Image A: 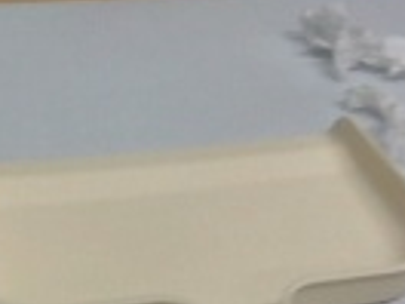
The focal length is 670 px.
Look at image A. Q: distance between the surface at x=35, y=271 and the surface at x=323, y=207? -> Close to 4.7 in.
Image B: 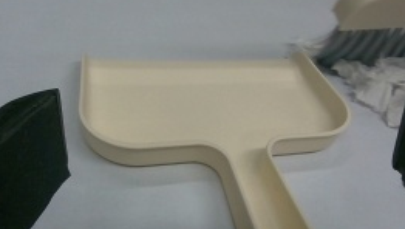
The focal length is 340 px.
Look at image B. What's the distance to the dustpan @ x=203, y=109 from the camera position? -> 9.1 in from the camera.
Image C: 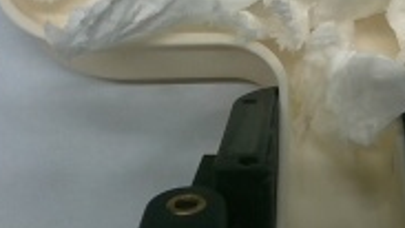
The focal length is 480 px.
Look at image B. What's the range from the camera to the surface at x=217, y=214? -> Its depth is about 6.9 in.
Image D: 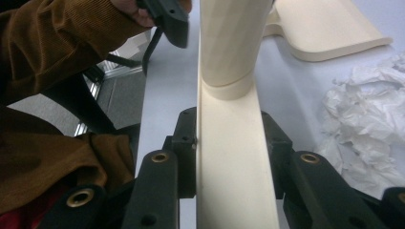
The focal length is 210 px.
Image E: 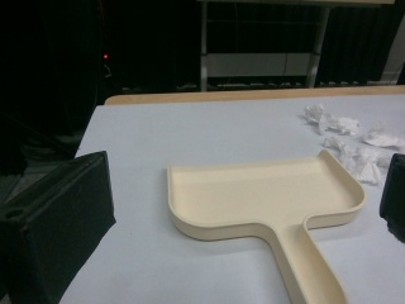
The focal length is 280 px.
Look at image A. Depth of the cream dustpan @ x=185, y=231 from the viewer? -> Somewhere near 10.1 in.
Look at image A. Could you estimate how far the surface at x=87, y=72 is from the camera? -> About 14.1 in.
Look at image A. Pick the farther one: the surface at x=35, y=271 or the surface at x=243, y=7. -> The surface at x=243, y=7, by depth.
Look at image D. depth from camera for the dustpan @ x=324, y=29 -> The depth is 10.8 in.
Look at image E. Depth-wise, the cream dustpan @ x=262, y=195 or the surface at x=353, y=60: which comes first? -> Closer: the cream dustpan @ x=262, y=195
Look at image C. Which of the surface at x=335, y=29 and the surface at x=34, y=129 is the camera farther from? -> The surface at x=34, y=129 is farther.
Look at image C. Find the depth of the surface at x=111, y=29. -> The camera is 3.9 in from the surface at x=111, y=29.
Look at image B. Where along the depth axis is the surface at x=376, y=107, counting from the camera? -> Approximately 10.5 in.
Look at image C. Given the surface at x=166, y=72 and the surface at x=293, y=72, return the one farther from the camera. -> The surface at x=166, y=72, it's more distant.
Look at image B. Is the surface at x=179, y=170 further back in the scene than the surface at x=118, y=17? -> No.
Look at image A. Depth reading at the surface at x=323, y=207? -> The depth is 11.0 in.
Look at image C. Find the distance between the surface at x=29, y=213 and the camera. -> Roughly 5.0 in from the viewpoint.
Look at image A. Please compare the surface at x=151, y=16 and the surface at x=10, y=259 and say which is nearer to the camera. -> The surface at x=10, y=259.
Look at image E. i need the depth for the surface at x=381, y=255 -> 7.9 in.
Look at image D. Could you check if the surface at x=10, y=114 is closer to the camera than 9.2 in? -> No.
